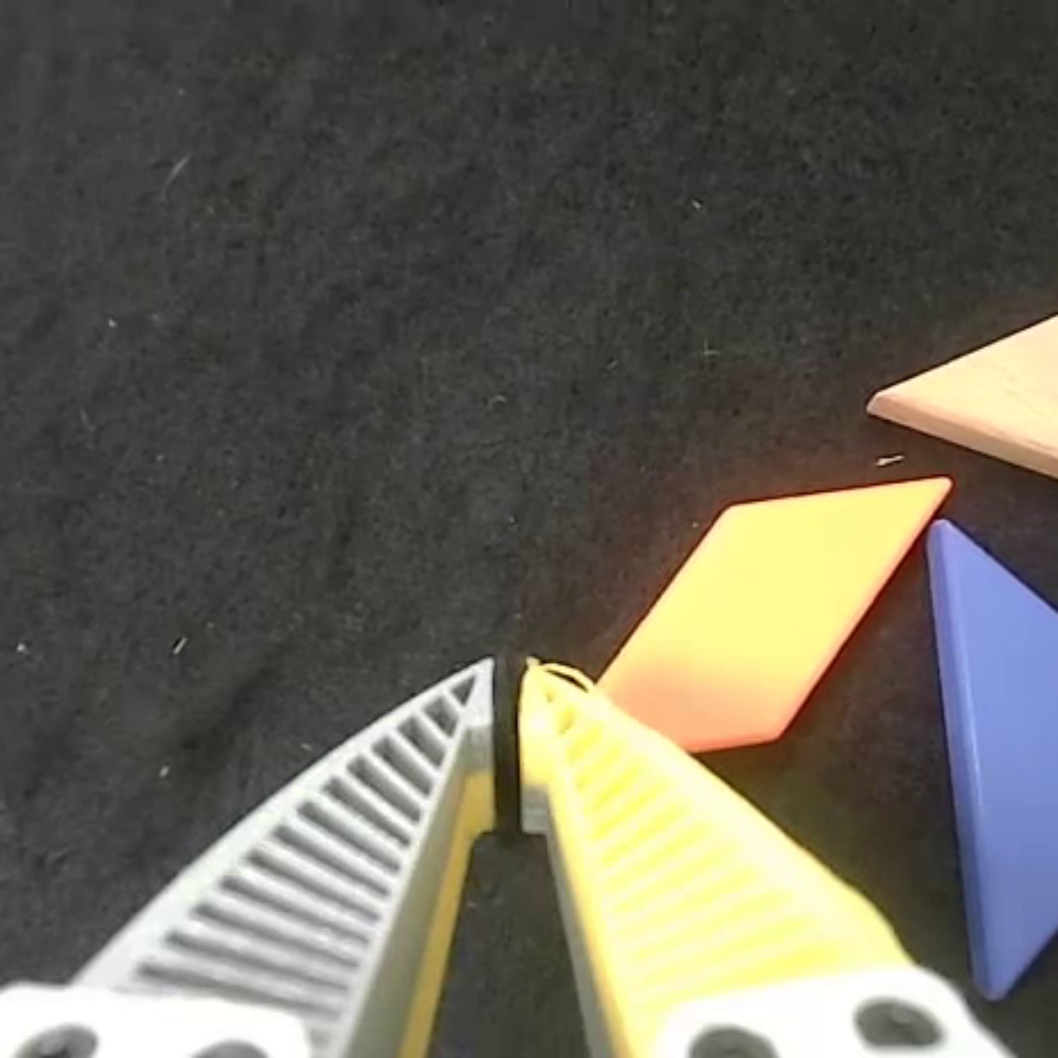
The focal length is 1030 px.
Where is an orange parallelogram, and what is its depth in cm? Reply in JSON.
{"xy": [778, 605], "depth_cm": 14.9}
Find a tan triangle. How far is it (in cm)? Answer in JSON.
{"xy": [1043, 413], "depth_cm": 15.8}
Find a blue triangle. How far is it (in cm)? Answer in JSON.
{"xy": [1043, 742], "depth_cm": 14.4}
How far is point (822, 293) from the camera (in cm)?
17.3
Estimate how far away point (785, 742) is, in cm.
15.4
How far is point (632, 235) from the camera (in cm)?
17.7
